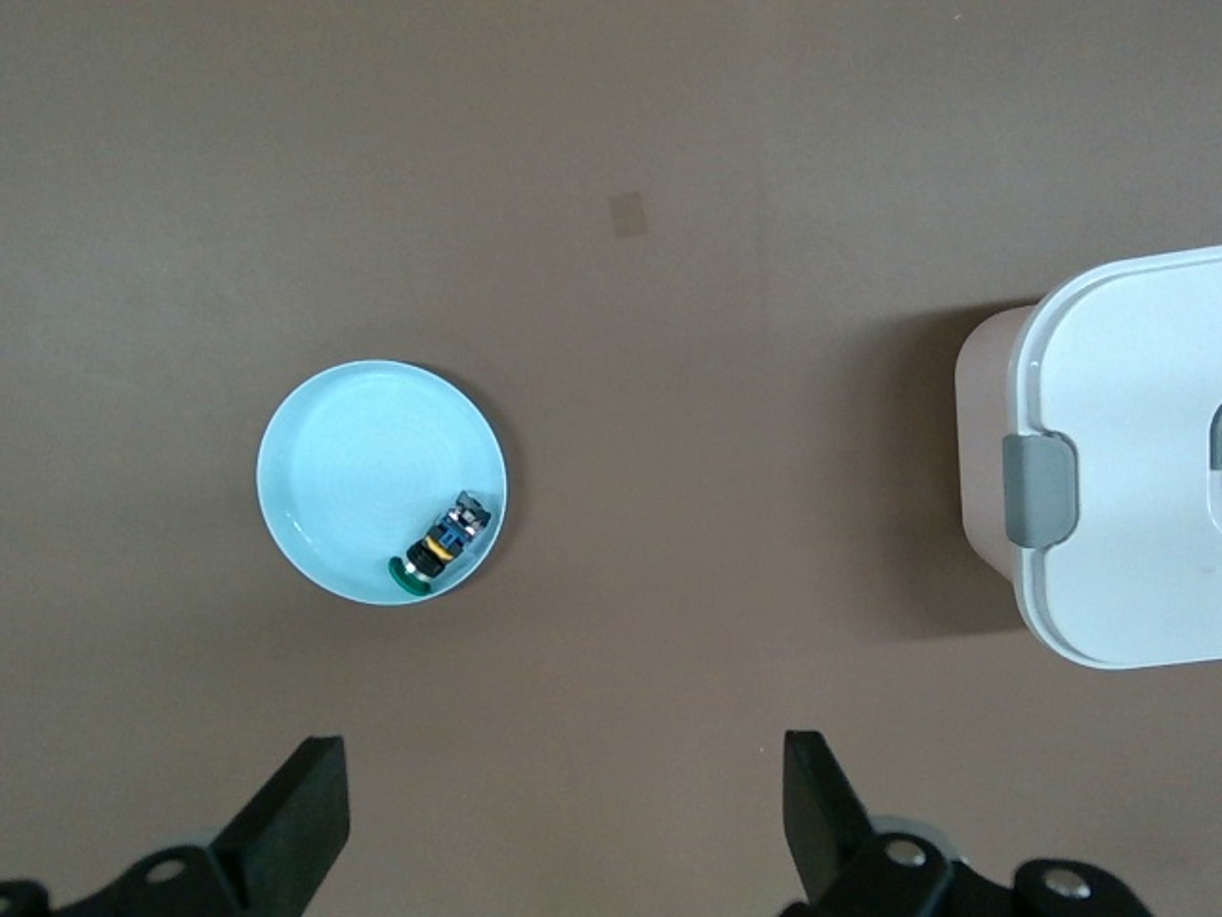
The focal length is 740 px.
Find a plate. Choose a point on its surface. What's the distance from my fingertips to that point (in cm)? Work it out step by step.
Where the fingertips would meet: at (570, 746), depth ≈ 16.4 cm
Plate: at (371, 449), depth ≈ 55.9 cm
Forward = object depth - fingertip depth = 55.9 - 16.4 = 39.5 cm
Right of the fingertips ≈ -17.5 cm
Down from the fingertips ≈ -7.5 cm
Distance = sqrt(forward^2 + right^2 + down^2) = sqrt(39.5^2 + (-17.5)^2 + (-7.5)^2) = 43.8 cm
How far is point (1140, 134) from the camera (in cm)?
52.3
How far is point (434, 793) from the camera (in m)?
0.61
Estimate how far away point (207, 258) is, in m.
0.54
